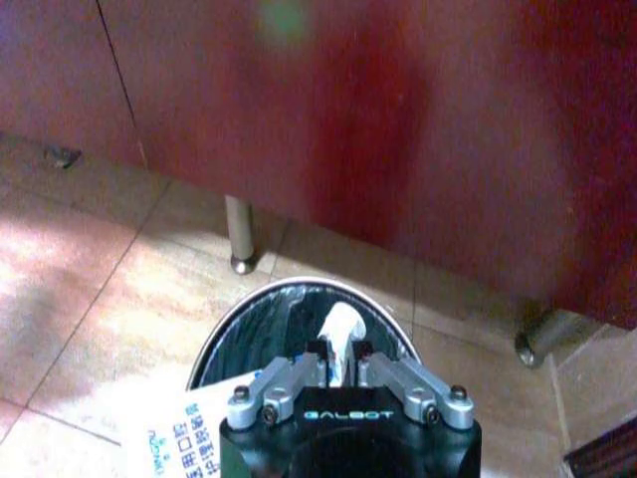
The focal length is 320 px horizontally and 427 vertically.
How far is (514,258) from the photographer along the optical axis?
0.457 meters

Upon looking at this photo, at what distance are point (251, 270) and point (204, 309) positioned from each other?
119mm

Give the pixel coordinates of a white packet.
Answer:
(184, 429)

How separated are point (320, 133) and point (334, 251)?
377mm

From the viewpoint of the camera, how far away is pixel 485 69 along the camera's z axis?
0.325 meters

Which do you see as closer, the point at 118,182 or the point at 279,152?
the point at 279,152

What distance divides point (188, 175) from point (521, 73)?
0.466 m

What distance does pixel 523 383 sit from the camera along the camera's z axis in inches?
25.38

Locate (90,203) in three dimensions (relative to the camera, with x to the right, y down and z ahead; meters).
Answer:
(-0.561, -0.075, 0.786)

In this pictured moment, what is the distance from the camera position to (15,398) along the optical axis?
1.868ft

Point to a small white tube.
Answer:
(341, 334)

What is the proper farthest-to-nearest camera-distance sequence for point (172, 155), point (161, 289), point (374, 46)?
point (161, 289), point (172, 155), point (374, 46)

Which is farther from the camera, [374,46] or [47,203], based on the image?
[47,203]

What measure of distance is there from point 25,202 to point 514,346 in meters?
1.147

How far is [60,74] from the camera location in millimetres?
461

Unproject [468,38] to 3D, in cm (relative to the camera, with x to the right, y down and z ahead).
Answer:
(14.5, -15.1, 31.3)

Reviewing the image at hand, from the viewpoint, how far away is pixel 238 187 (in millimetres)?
513

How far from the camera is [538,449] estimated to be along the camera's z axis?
58.9 centimetres

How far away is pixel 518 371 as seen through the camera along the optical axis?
65.7 cm
